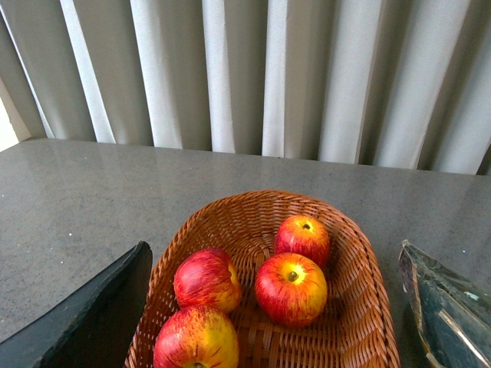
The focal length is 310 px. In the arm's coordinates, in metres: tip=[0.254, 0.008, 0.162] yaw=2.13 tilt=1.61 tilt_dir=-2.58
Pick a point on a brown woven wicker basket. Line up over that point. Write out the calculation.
Brown woven wicker basket: at (351, 335)
Where the gripper would land: below the picture
Gap right in the picture ≈ 0.102 m
Gap up in the picture ≈ 0.120 m
Picture right, in the arm's axes = (cos(yaw), sin(yaw)) = (cos(2.13), sin(2.13)) = (-0.531, 0.848)
Picture up, in the arm's axes = (-sin(yaw), cos(yaw)) = (-0.848, -0.531)
Move = gap right × picture right + gap up × picture up = 0.102 × (-0.531, 0.848) + 0.120 × (-0.848, -0.531) = (-0.156, 0.023) m
Goal = tip + move = (0.254, 0.008) + (-0.156, 0.023) = (0.098, 0.031) m
Length of the move = √((-0.156)² + 0.023²) = 0.158 m
Lined up before moving (within 0.02 m)? 0.158 ≥ 0.02, so no
